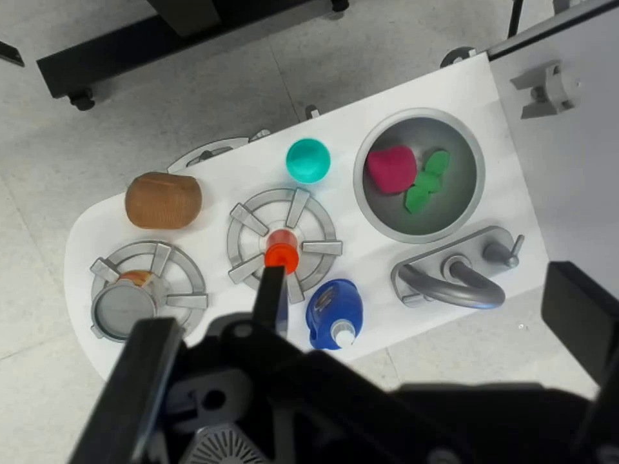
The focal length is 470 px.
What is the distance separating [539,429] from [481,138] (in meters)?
0.533

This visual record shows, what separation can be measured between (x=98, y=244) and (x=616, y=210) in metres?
0.546

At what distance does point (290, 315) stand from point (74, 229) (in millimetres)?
269

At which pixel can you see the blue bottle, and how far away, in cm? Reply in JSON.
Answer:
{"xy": [333, 313], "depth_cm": 49.6}

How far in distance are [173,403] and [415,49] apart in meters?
1.016

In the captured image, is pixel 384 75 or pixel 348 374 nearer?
pixel 348 374

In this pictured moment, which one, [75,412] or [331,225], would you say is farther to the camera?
[75,412]

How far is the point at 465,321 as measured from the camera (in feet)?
3.384

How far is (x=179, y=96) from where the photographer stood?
98.0cm

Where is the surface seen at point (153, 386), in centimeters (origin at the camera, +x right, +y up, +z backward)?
(-3.1, -3.1, -9.5)

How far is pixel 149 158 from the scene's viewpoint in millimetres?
994

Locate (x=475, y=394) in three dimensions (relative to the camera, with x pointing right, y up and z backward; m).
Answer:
(0.033, -0.033, -0.094)

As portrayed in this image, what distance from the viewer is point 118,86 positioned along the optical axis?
3.176 ft

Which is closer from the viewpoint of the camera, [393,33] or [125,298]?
[125,298]

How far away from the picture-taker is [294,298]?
55.9cm

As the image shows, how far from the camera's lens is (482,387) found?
3.79 inches

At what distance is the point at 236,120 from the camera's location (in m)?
0.995

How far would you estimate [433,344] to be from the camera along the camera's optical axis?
1033mm
